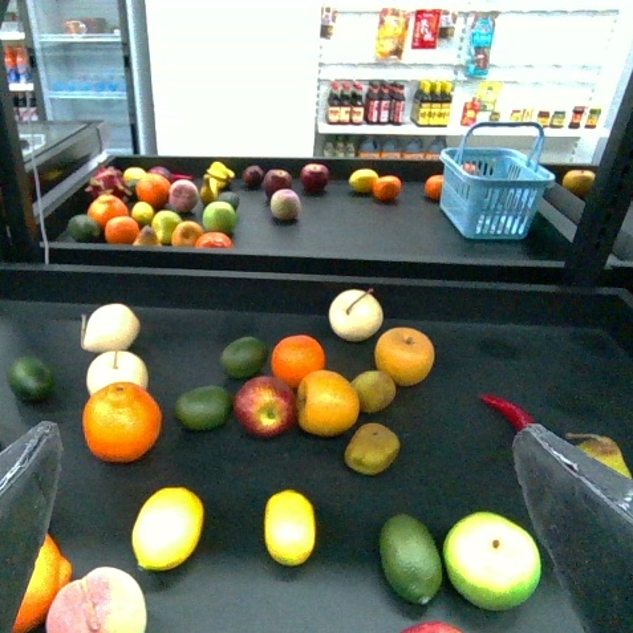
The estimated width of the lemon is 7cm.
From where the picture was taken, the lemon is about 53cm away.
